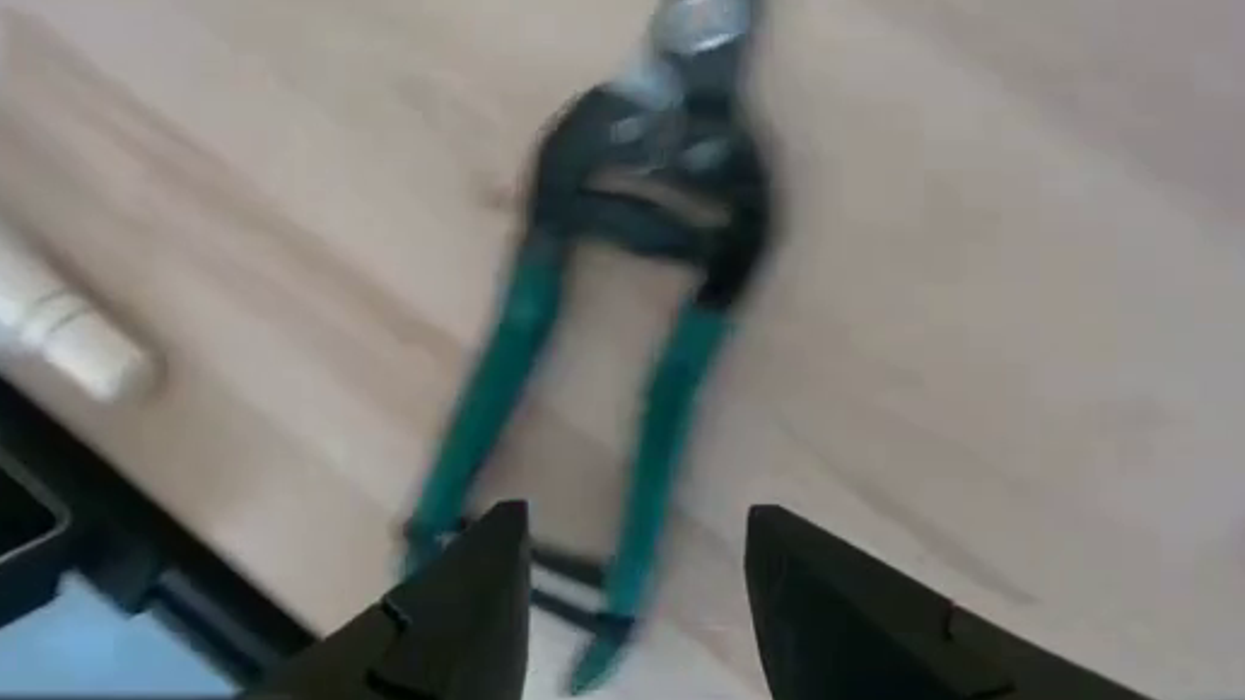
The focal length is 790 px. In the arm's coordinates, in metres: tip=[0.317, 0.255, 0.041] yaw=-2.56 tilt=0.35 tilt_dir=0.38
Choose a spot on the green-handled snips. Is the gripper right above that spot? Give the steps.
Green-handled snips: pixel (676, 406)
Spot straight below the gripper: (712, 432)
Offset right in the picture ≈ -0.004 m
Offset up in the picture ≈ 0.008 m
Picture right, in the arm's axes = (cos(yaw), sin(yaw)) = (cos(-2.56), sin(-2.56)) = (-0.836, -0.549)
Picture up, in the arm's axes = (-sin(yaw), cos(yaw)) = (0.549, -0.836)
Move = offset right × picture right + offset up × picture up = -0.004 × (-0.836, -0.549) + 0.008 × (0.549, -0.836) = (0.008, -0.004) m
Target = tip + move = (0.317, 0.255) + (0.008, -0.004) = (0.325, 0.251) m
Length of the move = √(0.008² + (-0.004)²) = 0.009 m
Lined up (within 0.02 m)? 0.009 < 0.02, so yes
